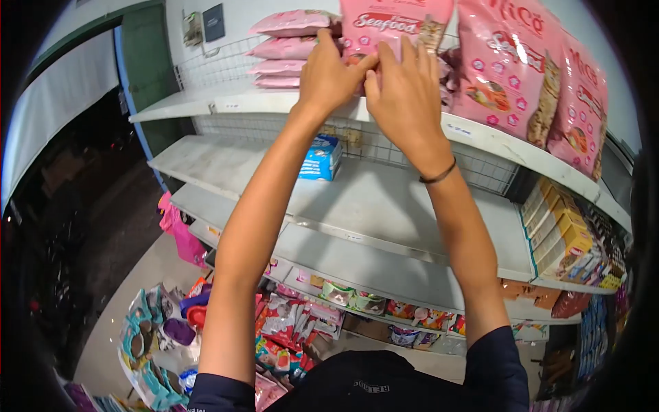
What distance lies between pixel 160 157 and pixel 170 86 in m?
0.46

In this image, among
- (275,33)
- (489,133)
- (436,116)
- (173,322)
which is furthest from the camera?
(173,322)

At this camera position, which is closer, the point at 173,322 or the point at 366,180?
the point at 366,180

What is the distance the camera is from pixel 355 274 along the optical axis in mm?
738

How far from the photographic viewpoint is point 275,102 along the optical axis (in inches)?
13.29

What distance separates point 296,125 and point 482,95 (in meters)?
0.25

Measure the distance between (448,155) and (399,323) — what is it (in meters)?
0.94

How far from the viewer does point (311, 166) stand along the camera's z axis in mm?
617

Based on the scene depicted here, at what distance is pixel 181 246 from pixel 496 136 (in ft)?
7.41

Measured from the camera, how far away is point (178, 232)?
64.68 inches

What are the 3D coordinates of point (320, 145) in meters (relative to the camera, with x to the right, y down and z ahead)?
(-0.015, -0.169, 0.608)

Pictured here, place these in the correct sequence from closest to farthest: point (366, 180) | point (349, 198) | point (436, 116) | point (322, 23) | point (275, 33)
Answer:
point (436, 116) → point (322, 23) → point (275, 33) → point (349, 198) → point (366, 180)

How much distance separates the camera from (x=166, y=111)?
1.553 feet

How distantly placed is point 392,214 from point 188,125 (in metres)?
1.34

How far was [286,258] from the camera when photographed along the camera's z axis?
0.79 m

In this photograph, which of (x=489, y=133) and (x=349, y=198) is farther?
(x=349, y=198)

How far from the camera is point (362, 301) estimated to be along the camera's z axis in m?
0.85

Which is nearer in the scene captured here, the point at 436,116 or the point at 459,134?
the point at 436,116

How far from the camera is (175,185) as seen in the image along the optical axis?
119.9 cm

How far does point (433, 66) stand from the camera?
20.8 cm

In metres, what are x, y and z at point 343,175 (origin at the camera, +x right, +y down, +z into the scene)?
(0.058, -0.087, 0.666)

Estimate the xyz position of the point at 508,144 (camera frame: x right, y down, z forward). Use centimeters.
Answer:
(27.9, -8.9, 22.0)

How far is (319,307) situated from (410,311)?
24.38 inches
